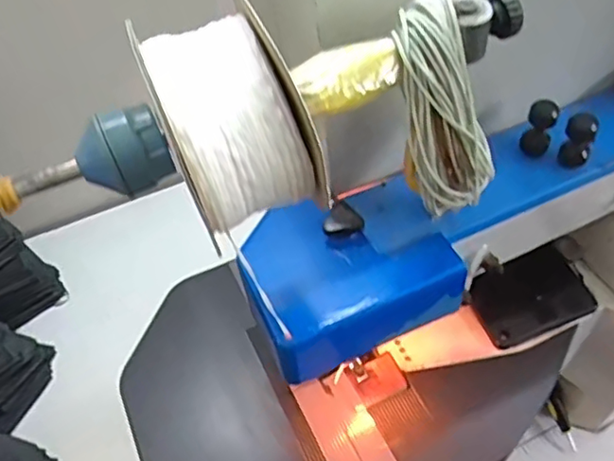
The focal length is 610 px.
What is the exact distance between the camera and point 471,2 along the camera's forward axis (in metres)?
0.257

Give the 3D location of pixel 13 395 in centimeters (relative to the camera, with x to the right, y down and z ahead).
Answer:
(-29.1, 16.4, 61.5)

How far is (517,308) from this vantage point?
1.564ft

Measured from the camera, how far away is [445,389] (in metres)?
0.404

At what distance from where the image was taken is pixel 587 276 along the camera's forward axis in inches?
17.75

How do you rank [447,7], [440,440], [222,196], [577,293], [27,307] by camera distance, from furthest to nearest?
[27,307] → [577,293] → [440,440] → [447,7] → [222,196]

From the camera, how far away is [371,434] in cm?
39.1

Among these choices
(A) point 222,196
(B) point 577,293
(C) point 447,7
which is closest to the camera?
(A) point 222,196

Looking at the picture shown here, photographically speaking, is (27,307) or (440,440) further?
(27,307)

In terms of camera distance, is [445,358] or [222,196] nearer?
[222,196]

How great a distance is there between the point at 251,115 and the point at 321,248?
0.139 metres

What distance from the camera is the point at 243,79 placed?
216 mm

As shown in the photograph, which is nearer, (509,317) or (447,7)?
(447,7)

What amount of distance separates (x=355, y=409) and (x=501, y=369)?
106 mm

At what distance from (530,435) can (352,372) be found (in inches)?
9.53

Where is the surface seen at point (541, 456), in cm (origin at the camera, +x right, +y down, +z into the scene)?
(21.8, 21.0, 54.4)

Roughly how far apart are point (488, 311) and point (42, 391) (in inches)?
17.99

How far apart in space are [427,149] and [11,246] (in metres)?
0.522

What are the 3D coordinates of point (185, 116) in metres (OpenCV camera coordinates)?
(-0.041, -0.038, 0.210)

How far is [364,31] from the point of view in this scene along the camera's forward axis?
29.0 cm

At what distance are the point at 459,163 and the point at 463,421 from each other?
197mm

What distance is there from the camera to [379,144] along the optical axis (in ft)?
1.160

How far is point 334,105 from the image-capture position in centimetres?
24.7
